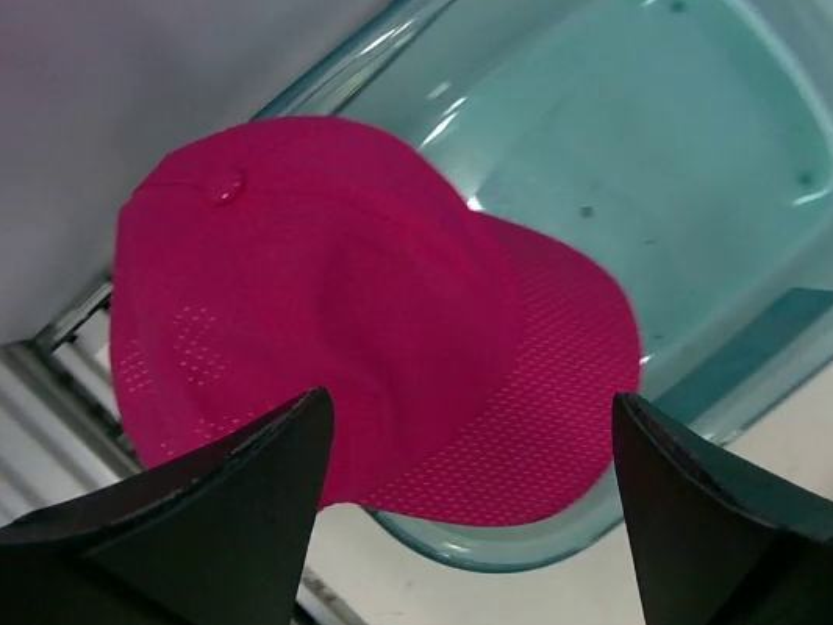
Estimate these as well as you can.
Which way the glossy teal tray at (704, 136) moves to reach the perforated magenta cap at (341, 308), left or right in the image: left.
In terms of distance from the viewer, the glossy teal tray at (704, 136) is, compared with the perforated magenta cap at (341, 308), farther.
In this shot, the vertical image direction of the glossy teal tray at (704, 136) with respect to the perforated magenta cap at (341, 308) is up.
